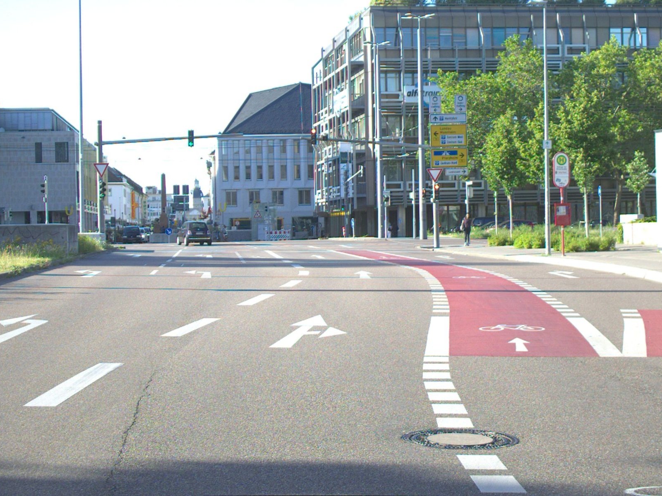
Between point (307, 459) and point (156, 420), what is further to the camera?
point (156, 420)

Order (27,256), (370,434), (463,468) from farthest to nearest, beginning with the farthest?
(27,256) → (370,434) → (463,468)

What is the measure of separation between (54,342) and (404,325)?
4.67 meters

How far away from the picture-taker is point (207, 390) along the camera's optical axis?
38.7 ft

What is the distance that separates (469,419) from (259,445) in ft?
6.12

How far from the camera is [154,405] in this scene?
36.1 feet

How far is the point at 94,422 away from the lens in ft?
33.2

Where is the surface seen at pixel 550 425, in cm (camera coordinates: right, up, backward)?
(158, -127, -1026)

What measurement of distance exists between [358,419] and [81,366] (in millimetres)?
4087

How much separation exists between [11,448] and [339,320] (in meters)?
10.3

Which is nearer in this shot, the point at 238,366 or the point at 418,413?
the point at 418,413

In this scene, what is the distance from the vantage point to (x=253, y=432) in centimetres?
969

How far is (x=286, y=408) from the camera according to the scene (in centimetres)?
1085

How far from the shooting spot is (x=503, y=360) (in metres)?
14.2

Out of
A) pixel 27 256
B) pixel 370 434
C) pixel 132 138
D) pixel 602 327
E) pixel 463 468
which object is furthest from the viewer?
pixel 132 138

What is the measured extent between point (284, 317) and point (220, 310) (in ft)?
5.47

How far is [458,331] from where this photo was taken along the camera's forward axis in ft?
56.7

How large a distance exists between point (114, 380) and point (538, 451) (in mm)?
4591

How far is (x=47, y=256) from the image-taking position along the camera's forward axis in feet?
126

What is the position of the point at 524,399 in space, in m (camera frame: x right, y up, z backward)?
(1.56, -1.22, -11.48)

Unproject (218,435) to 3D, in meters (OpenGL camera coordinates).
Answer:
(-0.76, -1.27, -9.60)

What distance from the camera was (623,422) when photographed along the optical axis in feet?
34.0

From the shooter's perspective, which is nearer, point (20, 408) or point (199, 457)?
point (199, 457)
